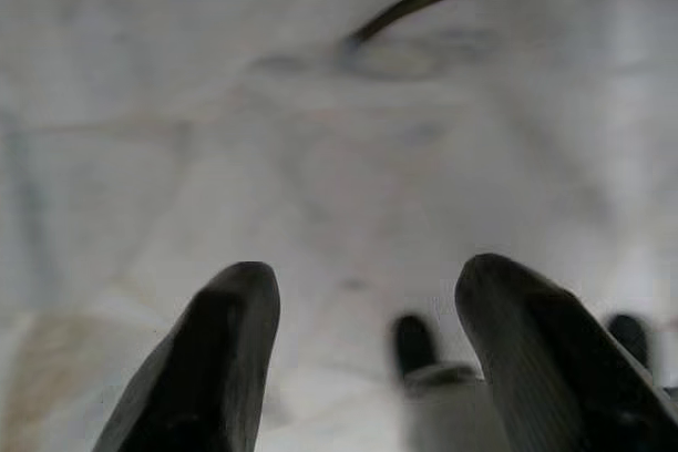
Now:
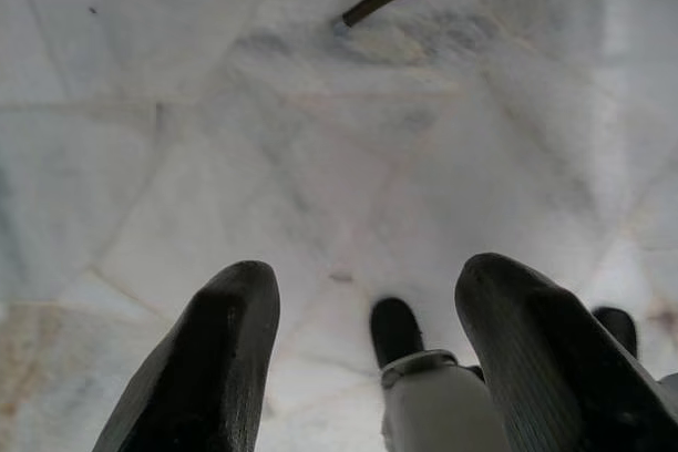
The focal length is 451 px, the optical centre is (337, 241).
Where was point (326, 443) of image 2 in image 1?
[341, 451]
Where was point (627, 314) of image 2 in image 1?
[642, 320]
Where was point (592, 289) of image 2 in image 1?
[606, 296]
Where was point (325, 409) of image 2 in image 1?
[340, 416]
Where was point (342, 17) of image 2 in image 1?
[355, 35]
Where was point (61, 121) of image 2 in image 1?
[89, 139]
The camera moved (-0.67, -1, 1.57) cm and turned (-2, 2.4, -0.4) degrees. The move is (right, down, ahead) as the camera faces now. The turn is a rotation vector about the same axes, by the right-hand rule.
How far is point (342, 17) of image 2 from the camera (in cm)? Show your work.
Same point in image 1: (355, 35)
Lens distortion: small
Without the rotation = (355, 35) rotated by (2, -2.4, 0.4) degrees = (338, 16)
Parallax in x = 338 - 342 = -4 px, too small to triangulate
Depth by eye: about 65.4 cm
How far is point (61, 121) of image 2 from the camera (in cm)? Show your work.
Same point in image 1: (89, 139)
Lens distortion: small
Without the rotation = (89, 139) rotated by (2, -2.4, 0.4) degrees = (62, 118)
Parallax in y = 118 - 121 = -3 px, too small to triangulate
Depth by eye: about 76.8 cm
